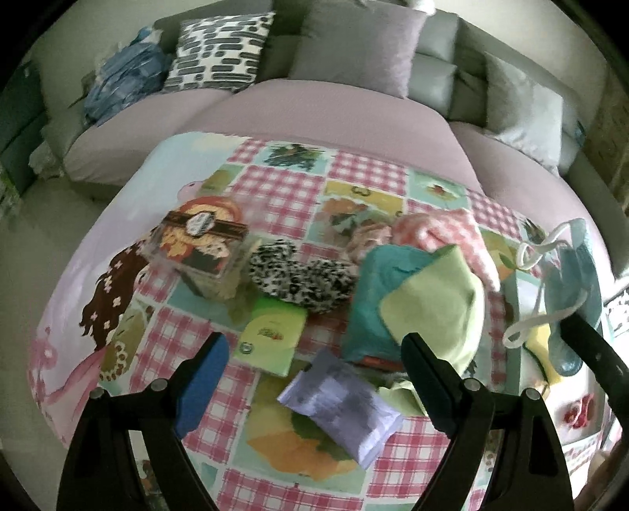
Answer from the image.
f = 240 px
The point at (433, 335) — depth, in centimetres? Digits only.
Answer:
13.3
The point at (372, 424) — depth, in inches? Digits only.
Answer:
6.0
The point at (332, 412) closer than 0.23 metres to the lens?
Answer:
Yes
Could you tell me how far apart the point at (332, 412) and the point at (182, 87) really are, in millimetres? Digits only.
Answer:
1062
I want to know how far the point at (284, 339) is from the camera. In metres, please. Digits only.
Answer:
0.191
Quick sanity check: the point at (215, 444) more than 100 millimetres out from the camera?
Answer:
Yes
